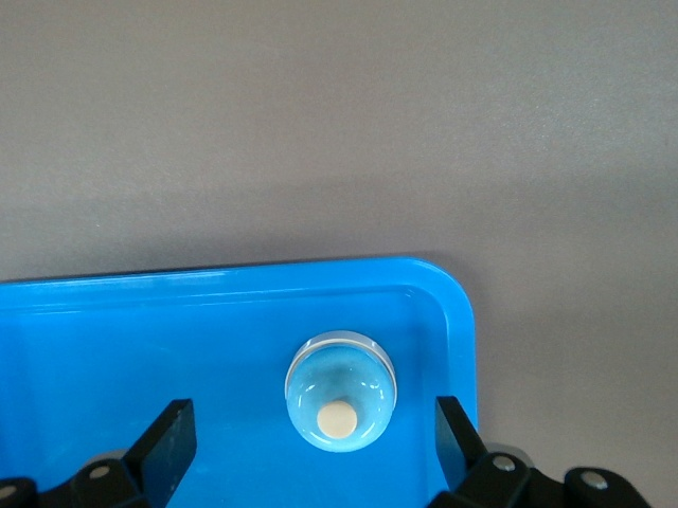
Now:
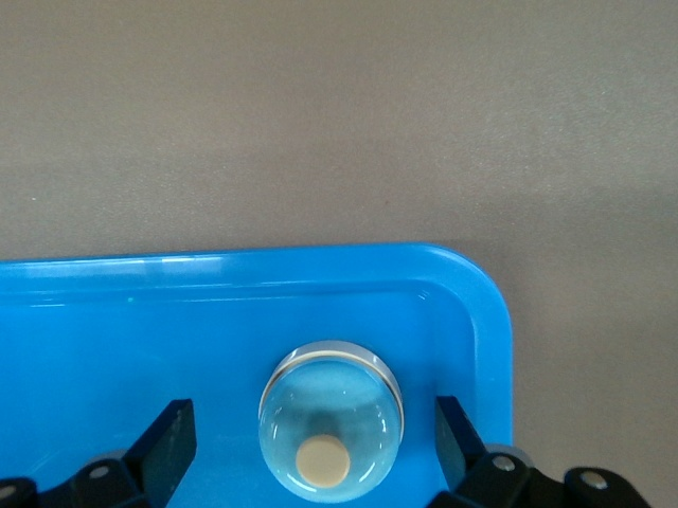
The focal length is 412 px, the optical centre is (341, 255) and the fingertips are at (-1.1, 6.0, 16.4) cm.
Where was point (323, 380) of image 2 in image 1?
[334, 361]
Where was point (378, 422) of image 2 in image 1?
[377, 391]
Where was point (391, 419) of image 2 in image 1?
[386, 388]
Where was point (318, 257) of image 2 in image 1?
[327, 270]
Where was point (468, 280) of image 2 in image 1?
[441, 285]
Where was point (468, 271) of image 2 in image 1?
[441, 278]
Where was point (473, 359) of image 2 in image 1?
[445, 341]
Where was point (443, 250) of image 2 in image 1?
[423, 262]
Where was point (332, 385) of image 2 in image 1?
[341, 364]
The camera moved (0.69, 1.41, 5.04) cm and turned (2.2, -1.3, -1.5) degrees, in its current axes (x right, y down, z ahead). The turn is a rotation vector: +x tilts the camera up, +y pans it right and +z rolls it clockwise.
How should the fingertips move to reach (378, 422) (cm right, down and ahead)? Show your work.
Match in image 1: (377, 391)
Lens distortion: small
With the camera's turn undone = (377, 391) rotated by (-2.2, 1.3, 1.5) degrees = (383, 410)
Disparity in y = 410 - 422 = -12 px
Pixels from centre = 410 - 255 = 155 px
Depth = (focal length * move down - pixels from centre * move ahead) / disparity = (412 * 1.41 - 155 * 5.04) / (-12) = (580.92 - 781.2) / (-12) = -200.28 / (-12) = 16.7 cm
Right of the camera = (x - centre x) * depth / focal length = (378 - 341) * 16.7 / 412 = 1.5 cm
Down from the camera = (y - centre y) * depth / focal length = (422 - 255) * 16.7 / 412 = 6.8 cm
From the fingertips = (right, down, depth) - fingertips = (1.5, 6.8, 16.7) - (-1.1, 6.0, 16.4) = (2.6, 0.8, 0.3) cm
If I closed now, would that point be between the fingertips? maybe
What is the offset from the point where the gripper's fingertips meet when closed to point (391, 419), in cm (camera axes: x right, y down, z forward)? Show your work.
Match in image 1: (386, 388)
Lens distortion: small
With the camera's turn undone = (386, 388) rotated by (-2.2, 1.3, 1.5) degrees = (392, 407)
Disparity in y = 407 - 419 = -12 px
Pixels from centre = 407 - 255 = 152 px
Depth = (focal length * move down - pixels from centre * move ahead) / disparity = (412 * 1.41 - 152 * 5.04) / (-12) = (580.92 - 766.08) / (-12) = -185.16 / (-12) = 15.4 cm
Right of the camera = (x - centre x) * depth / focal length = (391 - 341) * 15.4 / 412 = 1.9 cm
Down from the camera = (y - centre y) * depth / focal length = (419 - 255) * 15.4 / 412 = 6.1 cm
From the fingertips = (right, down, depth) - fingertips = (1.9, 6.1, 15.4) - (-1.1, 6.0, 16.4) = (3.0, 0.1, -1.0) cm
If I closed now, would that point be between the fingertips? maybe
